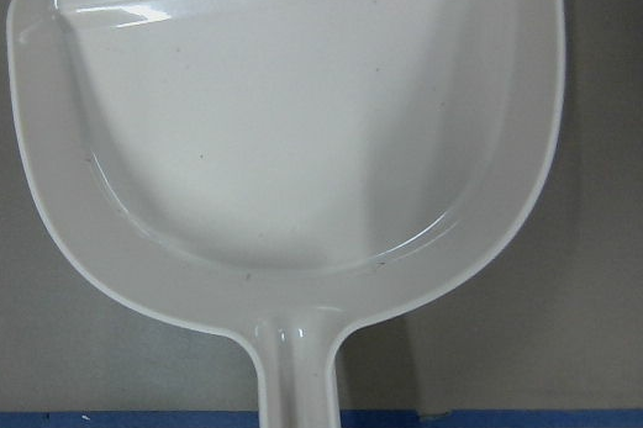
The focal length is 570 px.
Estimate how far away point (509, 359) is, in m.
0.274
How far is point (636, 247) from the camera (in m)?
0.264
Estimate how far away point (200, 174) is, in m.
0.276
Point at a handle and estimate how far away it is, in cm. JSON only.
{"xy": [294, 353], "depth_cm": 21.8}
